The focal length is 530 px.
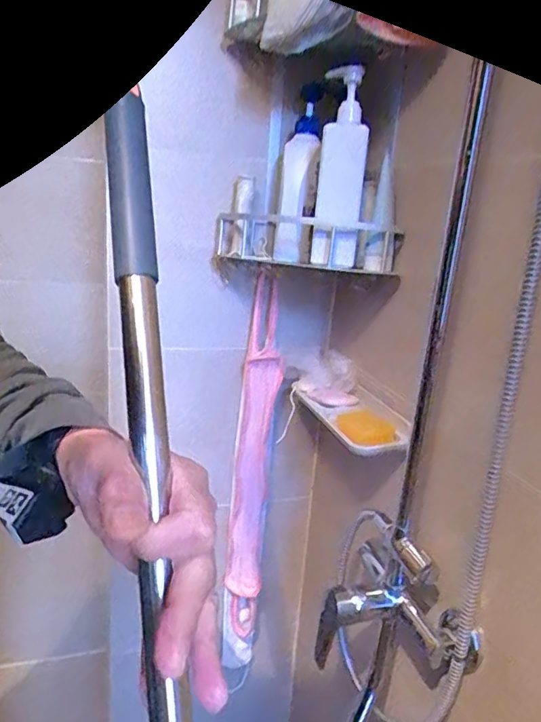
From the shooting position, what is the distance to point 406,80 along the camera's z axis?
27.22 inches

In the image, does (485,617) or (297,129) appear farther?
(297,129)

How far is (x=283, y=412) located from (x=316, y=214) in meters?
0.336

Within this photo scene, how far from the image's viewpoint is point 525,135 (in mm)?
526

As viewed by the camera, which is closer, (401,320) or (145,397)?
(145,397)

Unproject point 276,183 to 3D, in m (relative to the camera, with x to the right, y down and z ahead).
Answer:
(0.009, -0.266, 0.800)

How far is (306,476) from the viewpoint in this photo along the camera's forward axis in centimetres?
101.8

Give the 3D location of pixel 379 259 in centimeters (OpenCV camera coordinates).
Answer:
(14.4, -13.4, 70.7)

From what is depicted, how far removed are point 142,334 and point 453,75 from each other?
487 millimetres

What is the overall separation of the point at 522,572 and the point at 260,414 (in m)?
0.475

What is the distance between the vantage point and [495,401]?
530 millimetres

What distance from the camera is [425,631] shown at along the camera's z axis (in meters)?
0.592

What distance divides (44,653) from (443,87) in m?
1.698

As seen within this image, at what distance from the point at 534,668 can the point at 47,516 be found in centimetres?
46.9

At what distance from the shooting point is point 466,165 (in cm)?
50.4

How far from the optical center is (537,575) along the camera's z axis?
50.0 cm

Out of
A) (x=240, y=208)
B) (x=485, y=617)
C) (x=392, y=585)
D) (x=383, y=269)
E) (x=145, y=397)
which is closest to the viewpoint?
(x=145, y=397)

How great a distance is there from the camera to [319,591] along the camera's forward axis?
3.455ft

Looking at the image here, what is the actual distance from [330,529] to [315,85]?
74.5 centimetres

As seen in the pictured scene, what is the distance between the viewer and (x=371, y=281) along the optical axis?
798 mm

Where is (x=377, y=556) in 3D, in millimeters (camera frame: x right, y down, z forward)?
(144, 261, 713)

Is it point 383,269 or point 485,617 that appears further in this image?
point 383,269

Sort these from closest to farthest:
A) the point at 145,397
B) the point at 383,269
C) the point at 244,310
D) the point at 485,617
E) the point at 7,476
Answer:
1. the point at 145,397
2. the point at 7,476
3. the point at 485,617
4. the point at 383,269
5. the point at 244,310
